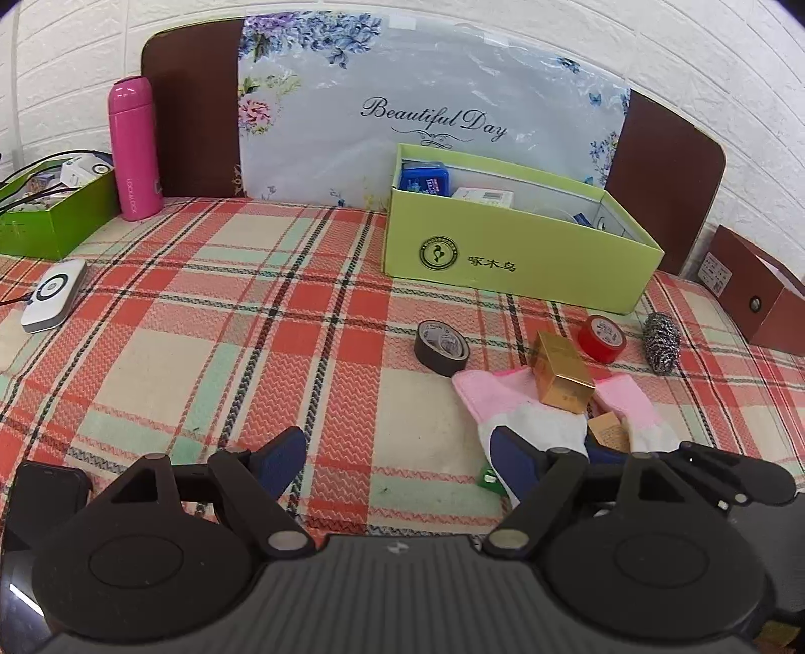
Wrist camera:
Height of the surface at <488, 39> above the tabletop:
9.4 inches
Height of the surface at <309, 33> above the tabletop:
8.6 inches
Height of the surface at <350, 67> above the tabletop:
6.9 inches
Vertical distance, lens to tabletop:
7.9 inches
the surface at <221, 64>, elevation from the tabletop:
7.1 inches
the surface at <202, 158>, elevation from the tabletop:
1.9 inches
